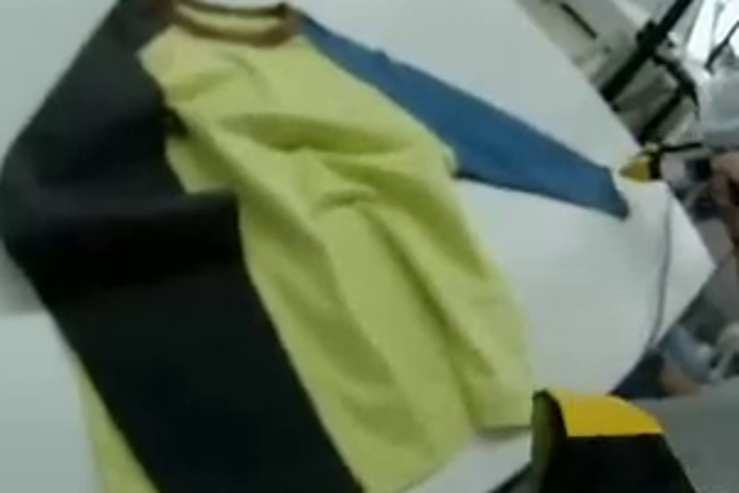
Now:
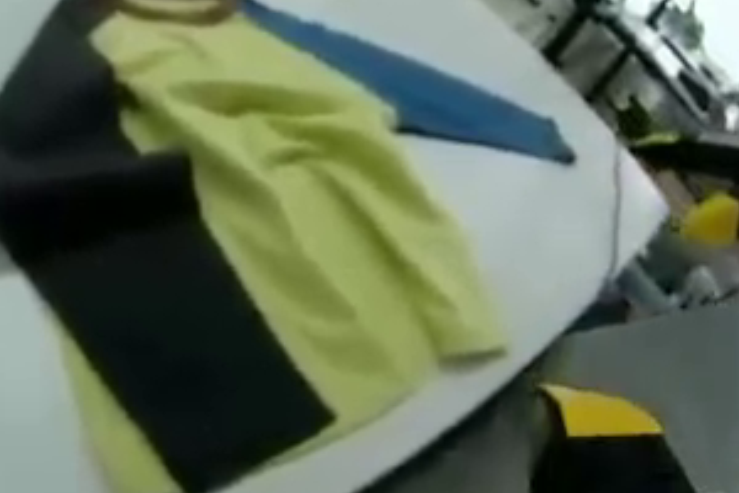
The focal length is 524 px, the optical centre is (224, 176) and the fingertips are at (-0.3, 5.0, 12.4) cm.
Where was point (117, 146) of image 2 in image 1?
[161, 181]
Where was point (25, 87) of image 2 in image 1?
[67, 106]
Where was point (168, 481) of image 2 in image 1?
out of view
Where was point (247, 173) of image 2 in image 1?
[296, 218]
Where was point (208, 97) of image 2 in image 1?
[261, 130]
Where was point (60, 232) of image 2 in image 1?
[92, 274]
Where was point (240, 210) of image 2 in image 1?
[285, 258]
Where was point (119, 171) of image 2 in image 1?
[161, 210]
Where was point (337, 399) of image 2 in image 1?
[367, 470]
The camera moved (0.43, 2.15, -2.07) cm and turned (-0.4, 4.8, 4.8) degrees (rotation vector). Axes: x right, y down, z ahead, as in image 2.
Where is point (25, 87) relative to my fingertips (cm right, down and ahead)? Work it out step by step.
Match in image 1: (67, 106)
Lens distortion: too large to triangulate
Depth ~ 30.9 cm
Right of the camera ~ -12.4 cm
Down from the camera ~ -5.6 cm
Offset = (right, down, depth) - fingertips = (-12.4, -5.6, 30.9) - (-0.3, 5.0, 12.4) = (-12.1, -10.6, 18.5) cm
Between the fingers? no
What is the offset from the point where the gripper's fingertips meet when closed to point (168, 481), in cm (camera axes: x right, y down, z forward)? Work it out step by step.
Match in image 1: out of view, so can't triangulate
Depth ~ 19.7 cm
Right of the camera ~ -2.4 cm
Down from the camera ~ 13.1 cm
Offset = (right, down, depth) - fingertips = (-2.4, 13.1, 19.7) - (-0.3, 5.0, 12.4) = (-2.1, 8.1, 7.3) cm
Between the fingers? no
